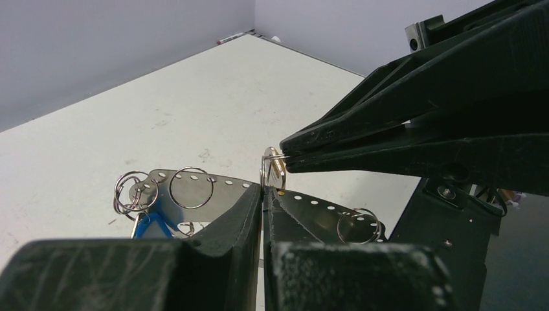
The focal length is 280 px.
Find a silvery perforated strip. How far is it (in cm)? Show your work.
Pixel: (191, 190)
Opposite edges: (187, 221), (193, 172)
Size in the image = √((193 - 187)² + (221 - 172)²) = 49 px
Physical size ≈ 2.8 cm
Distance from the camera = focal length · physical size / size in the image = 280 · 2.8 / 49 = 16.0 cm
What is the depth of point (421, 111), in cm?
10.3
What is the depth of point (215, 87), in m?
0.720
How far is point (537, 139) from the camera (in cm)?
8.1
